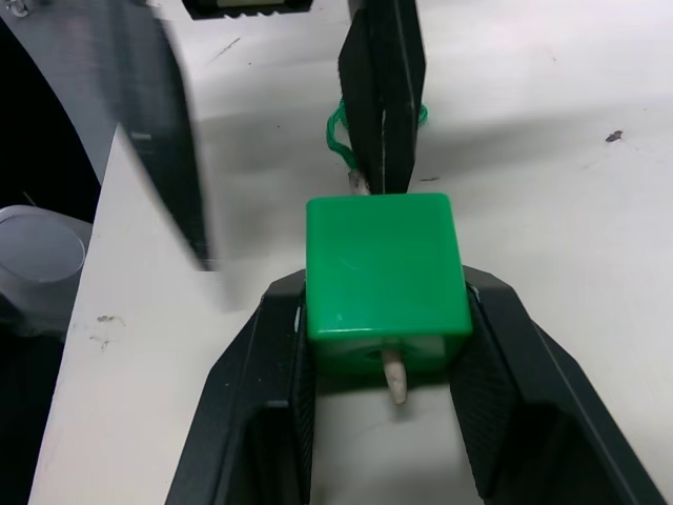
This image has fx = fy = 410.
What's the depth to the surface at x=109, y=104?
3.1 inches

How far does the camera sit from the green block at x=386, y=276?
2.8 inches

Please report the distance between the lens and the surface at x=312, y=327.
2.7 inches

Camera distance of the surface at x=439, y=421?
3.3 inches

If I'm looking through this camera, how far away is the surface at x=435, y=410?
3.3 inches

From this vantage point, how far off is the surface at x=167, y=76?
3.1 inches

